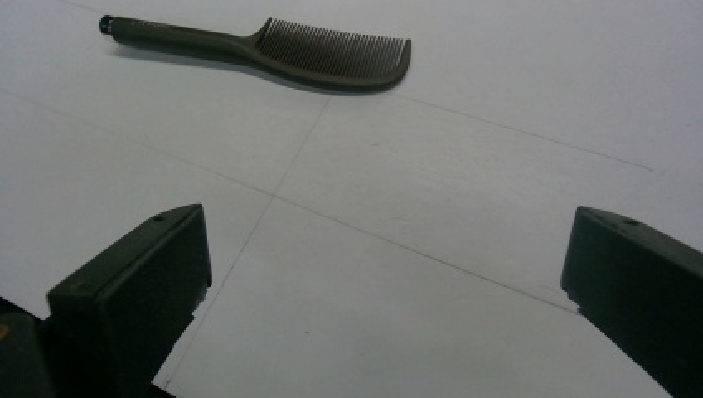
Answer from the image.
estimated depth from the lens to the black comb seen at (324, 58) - 0.243 m.
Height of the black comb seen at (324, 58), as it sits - 0.019 m.
